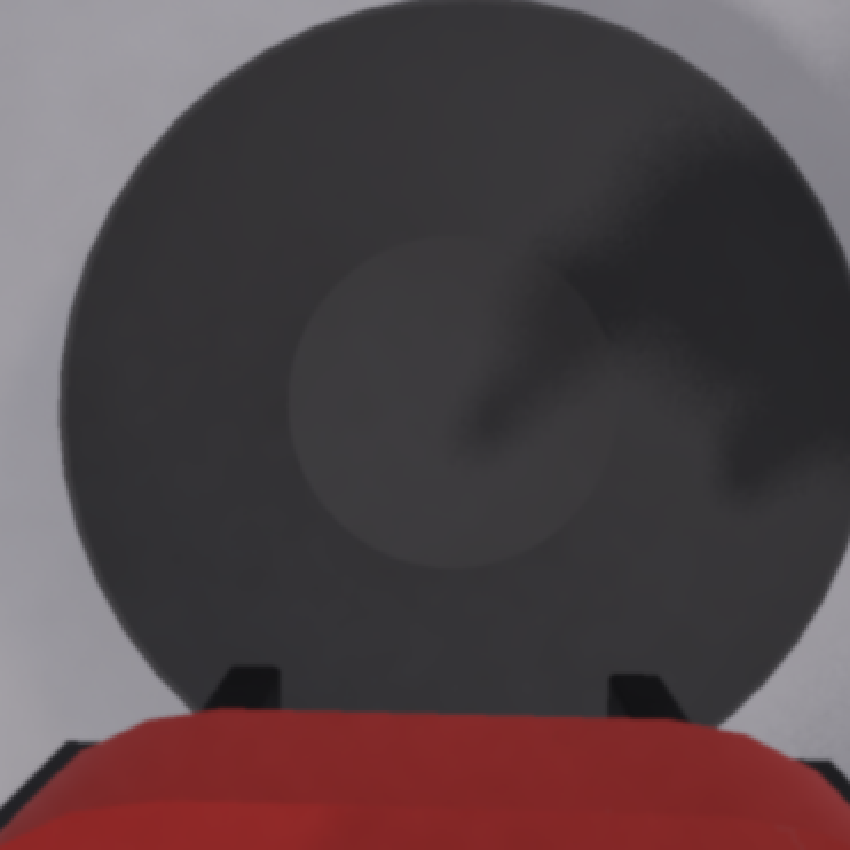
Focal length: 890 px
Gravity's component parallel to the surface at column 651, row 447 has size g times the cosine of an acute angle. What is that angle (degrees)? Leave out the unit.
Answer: 49
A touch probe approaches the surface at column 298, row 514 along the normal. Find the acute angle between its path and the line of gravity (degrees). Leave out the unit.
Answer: 41
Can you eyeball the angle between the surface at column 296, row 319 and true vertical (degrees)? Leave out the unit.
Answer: 51
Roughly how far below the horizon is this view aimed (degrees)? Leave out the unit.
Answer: 84
